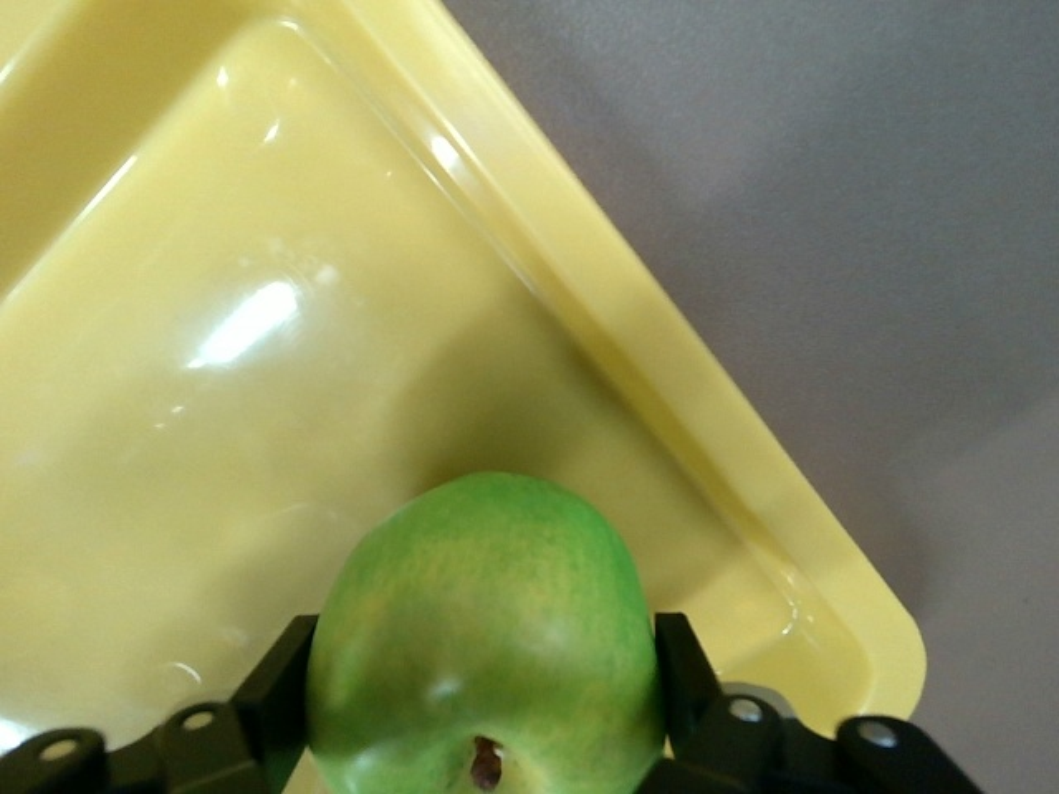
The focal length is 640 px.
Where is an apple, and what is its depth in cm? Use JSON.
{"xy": [485, 644], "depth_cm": 11.7}
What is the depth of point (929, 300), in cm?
15.8
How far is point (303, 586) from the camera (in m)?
0.19
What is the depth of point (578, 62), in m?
0.14
